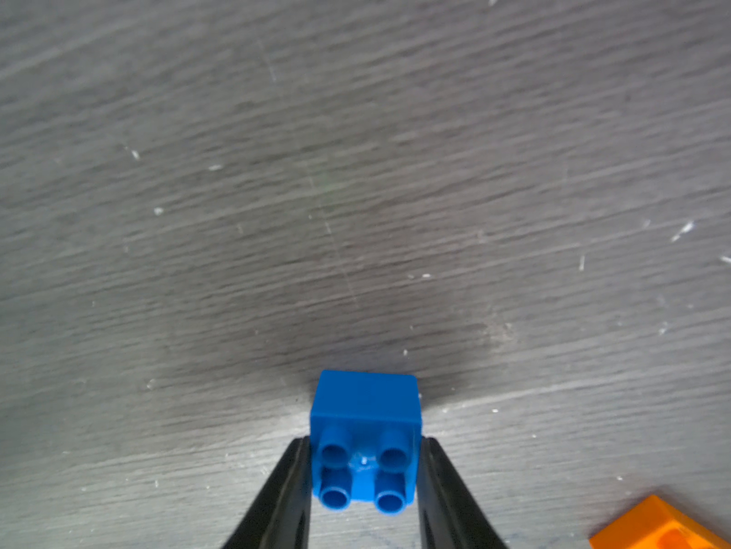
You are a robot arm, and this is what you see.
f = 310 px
**Question:** How far is the spot at pixel (614, 430) located from the spot at pixel (212, 337) in millimeters?
**Answer:** About 135 mm.

**Question:** Which is nearer in depth, the spot at pixel (648, 223) or the spot at pixel (212, 337)?
**Answer:** the spot at pixel (648, 223)

**Question:** Do you think the spot at pixel (614, 430) or the spot at pixel (703, 107) is closer to the camera?
**Answer:** The spot at pixel (703, 107), it seems.

**Question:** how much behind the spot at pixel (493, 156) is the spot at pixel (727, 515)
Report lengths in millimeters.
**Answer:** Just about 32 mm.

**Question:** Depth reading at the spot at pixel (179, 47) in millimeters?
**Answer:** Roughly 74 mm.

**Question:** Work out how far the spot at pixel (727, 515) is from the spot at pixel (493, 156). Report lengths in millimeters.
**Answer:** The distance is about 151 mm.

